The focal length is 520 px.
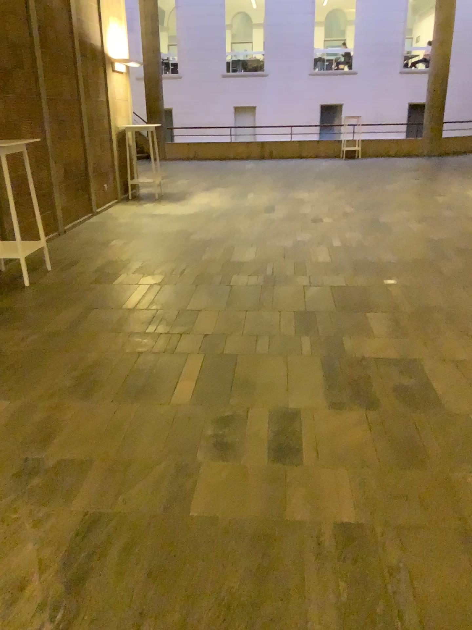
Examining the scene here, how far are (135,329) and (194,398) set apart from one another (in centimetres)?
102

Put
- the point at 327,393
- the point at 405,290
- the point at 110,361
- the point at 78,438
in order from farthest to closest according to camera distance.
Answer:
1. the point at 405,290
2. the point at 110,361
3. the point at 327,393
4. the point at 78,438

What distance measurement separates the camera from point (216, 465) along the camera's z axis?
2.20 m

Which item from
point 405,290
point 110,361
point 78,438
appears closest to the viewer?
point 78,438

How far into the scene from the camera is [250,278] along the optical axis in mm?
4590

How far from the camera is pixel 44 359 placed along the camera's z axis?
3.17m

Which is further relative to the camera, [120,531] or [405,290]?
[405,290]

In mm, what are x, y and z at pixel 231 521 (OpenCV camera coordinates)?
(-14, 772, 1892)

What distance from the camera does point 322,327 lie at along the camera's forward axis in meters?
3.55

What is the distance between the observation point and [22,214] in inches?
179

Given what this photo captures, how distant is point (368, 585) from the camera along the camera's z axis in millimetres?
1633

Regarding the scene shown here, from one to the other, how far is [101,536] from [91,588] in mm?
217

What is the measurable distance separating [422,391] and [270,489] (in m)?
1.14

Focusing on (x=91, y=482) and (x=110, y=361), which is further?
(x=110, y=361)

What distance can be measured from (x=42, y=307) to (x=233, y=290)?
150 centimetres

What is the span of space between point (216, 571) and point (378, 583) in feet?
1.68

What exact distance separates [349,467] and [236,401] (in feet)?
2.36

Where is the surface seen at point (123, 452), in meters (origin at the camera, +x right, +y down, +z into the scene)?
(-0.49, 0.63, 2.30)

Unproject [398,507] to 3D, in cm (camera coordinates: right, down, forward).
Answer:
(61, 74, 195)

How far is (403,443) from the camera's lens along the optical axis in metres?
2.33

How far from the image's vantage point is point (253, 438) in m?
2.38

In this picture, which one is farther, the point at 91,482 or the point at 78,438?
the point at 78,438

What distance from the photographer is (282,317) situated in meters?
3.72
